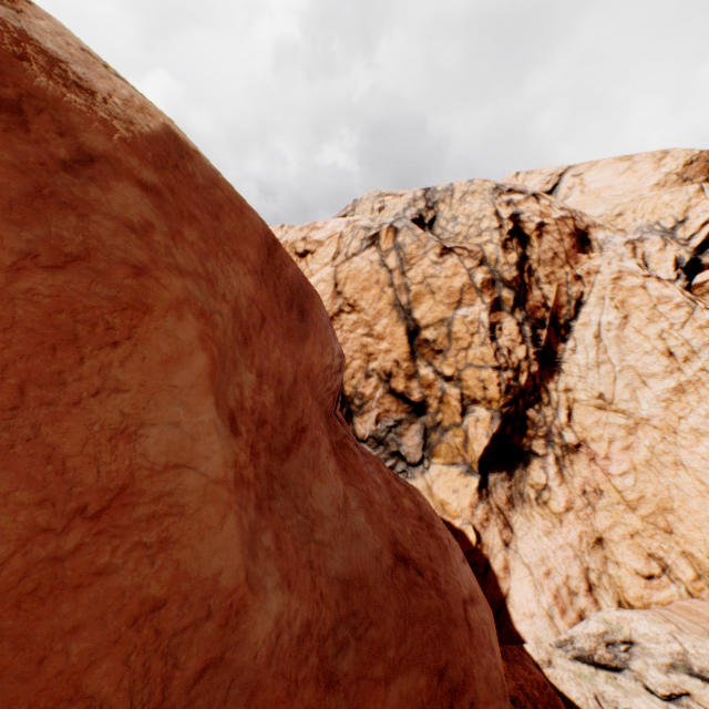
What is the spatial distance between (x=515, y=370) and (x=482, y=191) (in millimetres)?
11046

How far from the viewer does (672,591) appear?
1532cm

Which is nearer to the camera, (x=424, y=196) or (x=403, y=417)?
(x=403, y=417)

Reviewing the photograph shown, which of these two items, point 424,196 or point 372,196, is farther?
point 372,196

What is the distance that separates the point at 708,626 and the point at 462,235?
776 inches

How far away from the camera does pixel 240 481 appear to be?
1.92m

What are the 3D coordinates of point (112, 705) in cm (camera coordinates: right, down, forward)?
(-89, 129, 130)

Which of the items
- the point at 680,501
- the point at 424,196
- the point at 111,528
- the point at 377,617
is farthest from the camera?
the point at 424,196

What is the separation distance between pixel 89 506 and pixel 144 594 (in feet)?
1.42

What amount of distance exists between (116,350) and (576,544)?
68.0 ft

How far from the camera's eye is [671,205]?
23516 mm

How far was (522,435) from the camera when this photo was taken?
62.2 ft

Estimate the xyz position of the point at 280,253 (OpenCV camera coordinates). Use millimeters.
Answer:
(-647, -890, 3113)

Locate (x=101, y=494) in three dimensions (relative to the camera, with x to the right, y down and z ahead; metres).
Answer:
(-0.92, 0.51, 1.29)

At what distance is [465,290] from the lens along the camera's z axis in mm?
19453

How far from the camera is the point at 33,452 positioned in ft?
3.76

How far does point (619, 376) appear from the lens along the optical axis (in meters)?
19.7

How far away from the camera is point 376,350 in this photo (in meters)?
21.5

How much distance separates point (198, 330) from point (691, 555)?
23.1 m

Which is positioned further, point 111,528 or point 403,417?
point 403,417

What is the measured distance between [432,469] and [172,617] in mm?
20005

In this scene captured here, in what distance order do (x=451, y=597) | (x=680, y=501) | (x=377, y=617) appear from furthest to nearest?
(x=680, y=501)
(x=451, y=597)
(x=377, y=617)

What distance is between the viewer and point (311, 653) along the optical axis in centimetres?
214
